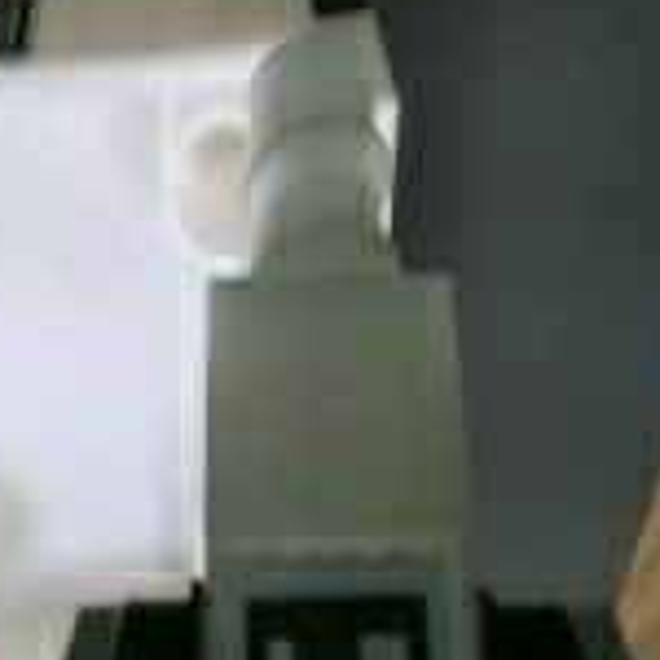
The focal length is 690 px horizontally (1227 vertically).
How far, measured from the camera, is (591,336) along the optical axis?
28.5 cm

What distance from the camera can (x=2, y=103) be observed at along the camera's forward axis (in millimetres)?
165

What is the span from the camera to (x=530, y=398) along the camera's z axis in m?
0.29

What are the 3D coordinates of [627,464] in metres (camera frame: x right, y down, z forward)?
(0.133, 0.034, 0.323)

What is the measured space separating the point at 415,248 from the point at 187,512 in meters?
0.10

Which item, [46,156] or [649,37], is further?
[649,37]

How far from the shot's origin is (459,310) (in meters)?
0.26

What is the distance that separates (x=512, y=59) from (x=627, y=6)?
38 mm

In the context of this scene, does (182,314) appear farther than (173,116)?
Yes

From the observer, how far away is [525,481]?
31.3cm

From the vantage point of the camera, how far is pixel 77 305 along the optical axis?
22.4 centimetres

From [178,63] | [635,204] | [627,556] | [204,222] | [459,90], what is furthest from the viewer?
[627,556]

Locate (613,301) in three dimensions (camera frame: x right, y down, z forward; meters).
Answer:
(0.111, -0.006, 0.279)

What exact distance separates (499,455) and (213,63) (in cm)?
17.8

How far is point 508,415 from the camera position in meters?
0.29

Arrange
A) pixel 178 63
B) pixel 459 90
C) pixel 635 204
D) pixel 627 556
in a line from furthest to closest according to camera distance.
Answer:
pixel 627 556 → pixel 635 204 → pixel 459 90 → pixel 178 63

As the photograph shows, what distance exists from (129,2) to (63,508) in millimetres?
123

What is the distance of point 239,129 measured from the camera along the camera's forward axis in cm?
19.1

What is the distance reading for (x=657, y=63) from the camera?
9.39 inches

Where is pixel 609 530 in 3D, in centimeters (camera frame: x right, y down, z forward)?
(13.2, 5.3, 34.1)

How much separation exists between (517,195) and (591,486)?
11.4 cm

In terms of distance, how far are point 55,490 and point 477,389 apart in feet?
0.54

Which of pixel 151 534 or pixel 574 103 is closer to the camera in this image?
pixel 574 103
